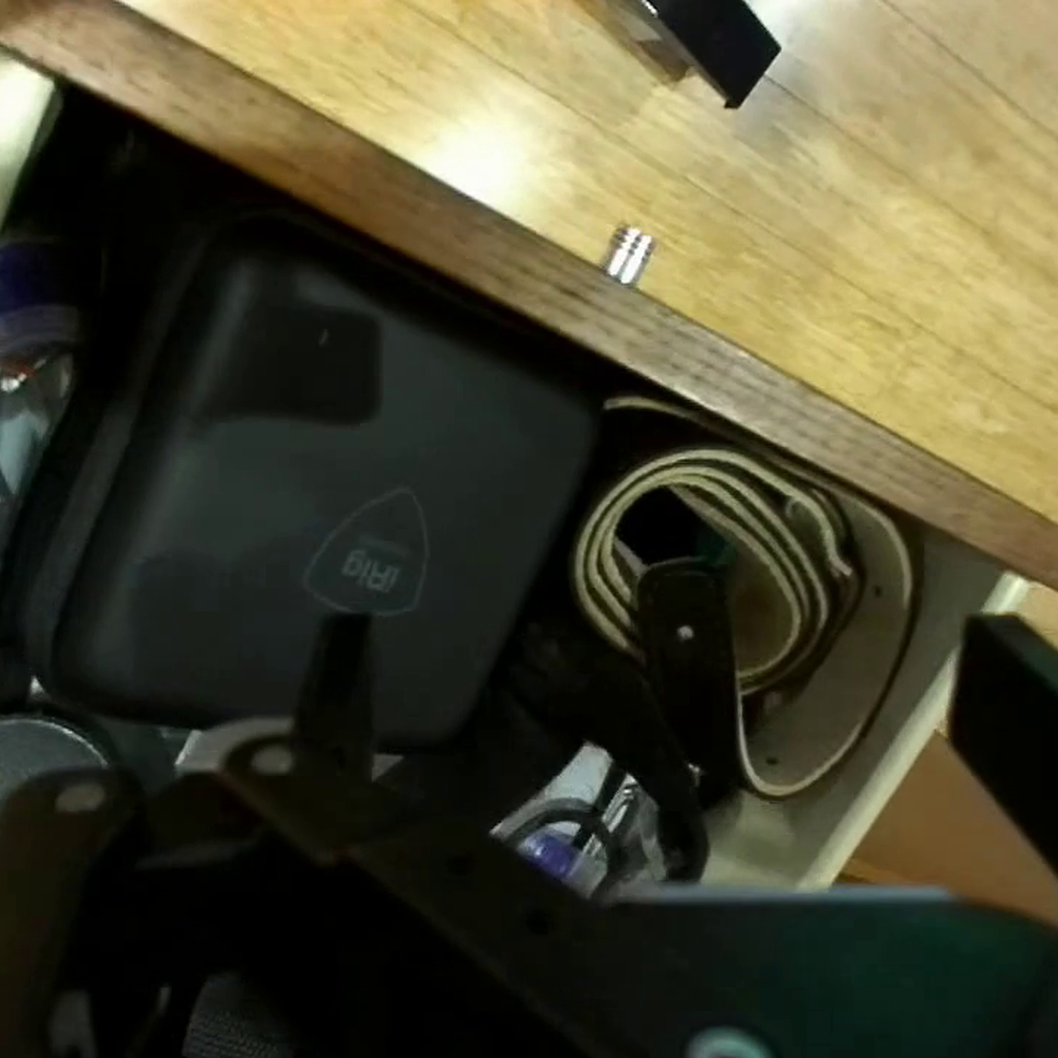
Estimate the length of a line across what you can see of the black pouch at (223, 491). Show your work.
Real size: about 12.1 cm
Endpoints: (57, 425), (519, 609)
Apparent size = sqrt((519 - 57)^2 + (609 - 425)^2) = 497 px
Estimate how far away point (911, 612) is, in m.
0.327
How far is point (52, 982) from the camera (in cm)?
8.4
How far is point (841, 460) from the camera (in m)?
0.253
